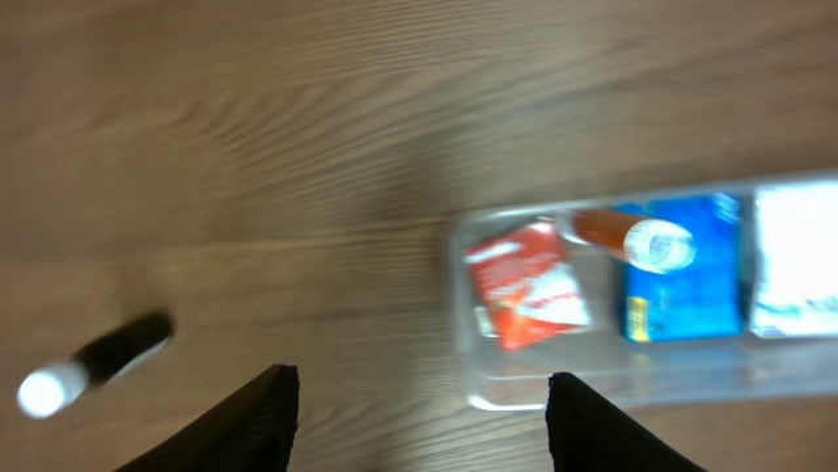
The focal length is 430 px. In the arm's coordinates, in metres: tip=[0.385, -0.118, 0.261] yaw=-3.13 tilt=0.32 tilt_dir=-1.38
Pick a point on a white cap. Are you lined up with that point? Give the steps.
White cap: at (54, 386)
Going straight down, the gripper lands at: (438, 233)
Offset right in the image ≈ -0.255 m
Offset up in the image ≈ -0.095 m
Image right, in the arm's axes = (cos(yaw), sin(yaw)) = (cos(-3.13), sin(-3.13)) = (-1.000, -0.012)
Image up, in the arm's axes = (-sin(yaw), cos(yaw)) = (0.012, -1.000)
Move = offset right × image right + offset up × image up = -0.255 × (-1.000, -0.012) + (-0.095) × (0.012, -1.000) = (0.254, 0.098) m
Goal = tip + move = (0.385, -0.118) + (0.254, 0.098) = (0.639, -0.020) m
Distance to move = √(0.254² + 0.098²) = 0.272 m
Lined up (within 0.02 m)? 0.272 ≥ 0.02, so no
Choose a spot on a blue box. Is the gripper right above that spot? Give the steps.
Blue box: at (682, 302)
Going straight down, the gripper lands at: (438, 233)
Offset right in the image ≈ 0.184 m
Offset up in the image ≈ -0.042 m
Image right, in the arm's axes = (cos(yaw), sin(yaw)) = (cos(-3.13), sin(-3.13)) = (-1.000, -0.012)
Image up, in the arm's axes = (-sin(yaw), cos(yaw)) = (0.012, -1.000)
Move = offset right × image right + offset up × image up = 0.184 × (-1.000, -0.012) + (-0.042) × (0.012, -1.000) = (-0.185, 0.040) m
Goal = tip + move = (0.385, -0.118) + (-0.185, 0.040) = (0.200, -0.078) m
Distance to move = √((-0.185)² + 0.040²) = 0.189 m
Lined up (within 0.02 m)? 0.189 ≥ 0.02, so no
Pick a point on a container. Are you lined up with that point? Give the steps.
Container: at (743, 367)
Going straight down, the gripper lands at: (438, 233)
Offset right in the image ≈ 0.262 m
Offset up in the image ≈ -0.109 m
Image right, in the arm's axes = (cos(yaw), sin(yaw)) = (cos(-3.13), sin(-3.13)) = (-1.000, -0.012)
Image up, in the arm's axes = (-sin(yaw), cos(yaw)) = (0.012, -1.000)
Move = offset right × image right + offset up × image up = 0.262 × (-1.000, -0.012) + (-0.109) × (0.012, -1.000) = (-0.263, 0.106) m
Goal = tip + move = (0.385, -0.118) + (-0.263, 0.106) = (0.122, -0.012) m
Distance to move = √((-0.263)² + 0.106²) = 0.284 m
Lined up (within 0.02 m)? 0.284 ≥ 0.02, so no
